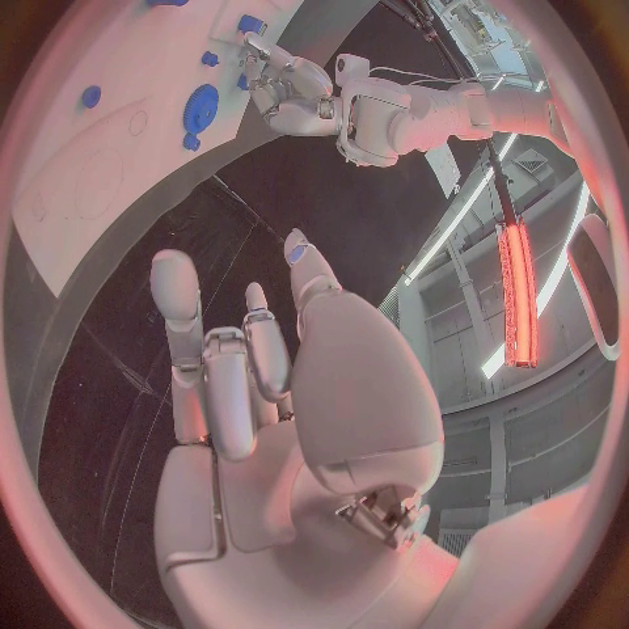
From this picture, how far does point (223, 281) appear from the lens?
757 mm

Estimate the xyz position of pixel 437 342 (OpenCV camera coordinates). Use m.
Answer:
(2.204, 0.395, 2.533)

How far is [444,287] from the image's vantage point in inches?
102.21

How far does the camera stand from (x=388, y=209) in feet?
3.136

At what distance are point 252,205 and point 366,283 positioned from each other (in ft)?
2.778

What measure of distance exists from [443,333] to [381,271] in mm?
2274

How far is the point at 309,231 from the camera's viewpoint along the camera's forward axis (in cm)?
101.2

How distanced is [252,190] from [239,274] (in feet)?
1.379

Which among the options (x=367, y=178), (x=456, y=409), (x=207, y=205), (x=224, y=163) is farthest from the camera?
(x=456, y=409)

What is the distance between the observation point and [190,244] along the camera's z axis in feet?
2.213

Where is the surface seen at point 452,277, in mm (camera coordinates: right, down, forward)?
(2572, -524, 2493)

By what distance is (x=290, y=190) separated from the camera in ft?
2.962

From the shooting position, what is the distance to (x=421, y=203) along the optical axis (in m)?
0.932

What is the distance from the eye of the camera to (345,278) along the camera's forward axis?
3.809 feet

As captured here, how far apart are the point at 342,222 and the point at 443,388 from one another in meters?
2.519

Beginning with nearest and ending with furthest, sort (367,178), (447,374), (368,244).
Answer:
1. (367,178)
2. (368,244)
3. (447,374)

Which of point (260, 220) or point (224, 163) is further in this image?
point (260, 220)

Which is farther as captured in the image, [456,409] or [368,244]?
[456,409]

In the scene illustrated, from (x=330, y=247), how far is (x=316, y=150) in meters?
0.471

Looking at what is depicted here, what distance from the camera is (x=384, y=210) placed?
3.152ft

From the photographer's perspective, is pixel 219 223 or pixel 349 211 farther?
pixel 349 211

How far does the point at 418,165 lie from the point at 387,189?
0.265 metres

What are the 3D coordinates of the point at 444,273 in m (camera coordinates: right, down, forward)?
(2.439, -0.582, 2.563)
